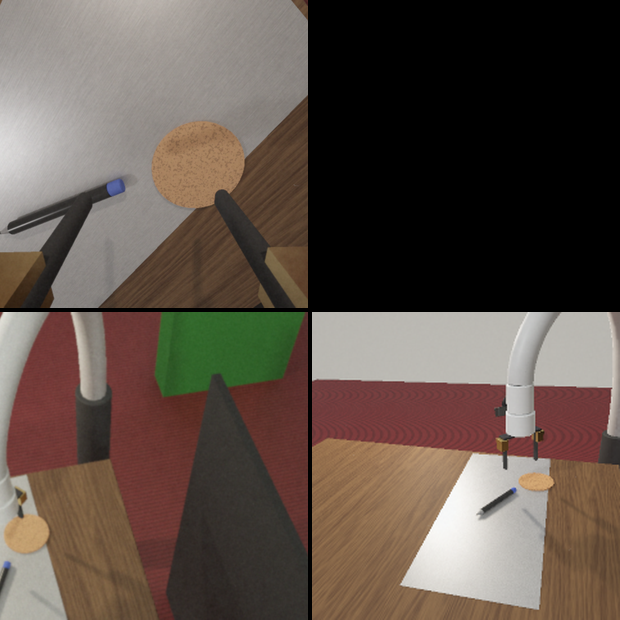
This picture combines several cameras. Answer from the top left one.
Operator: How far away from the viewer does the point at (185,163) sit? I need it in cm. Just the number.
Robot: 18.2
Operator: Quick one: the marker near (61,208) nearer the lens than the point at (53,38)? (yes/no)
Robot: No
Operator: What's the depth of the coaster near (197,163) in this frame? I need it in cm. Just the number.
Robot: 18.3
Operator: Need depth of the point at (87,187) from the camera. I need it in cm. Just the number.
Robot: 19.0
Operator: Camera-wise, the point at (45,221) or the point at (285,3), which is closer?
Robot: point at (285,3)
